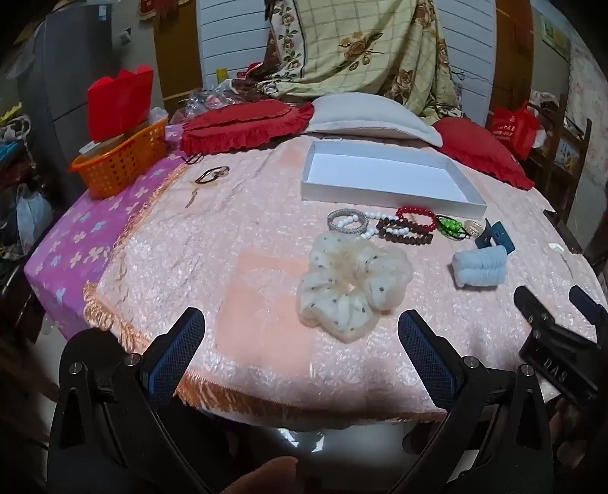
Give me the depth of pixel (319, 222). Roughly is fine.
0.33 m

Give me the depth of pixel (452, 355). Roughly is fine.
0.07 m

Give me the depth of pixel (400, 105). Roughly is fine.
0.57 m

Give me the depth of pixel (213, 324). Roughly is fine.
0.22 m

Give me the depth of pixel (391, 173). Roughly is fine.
0.43 m

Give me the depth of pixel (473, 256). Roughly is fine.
0.22 m

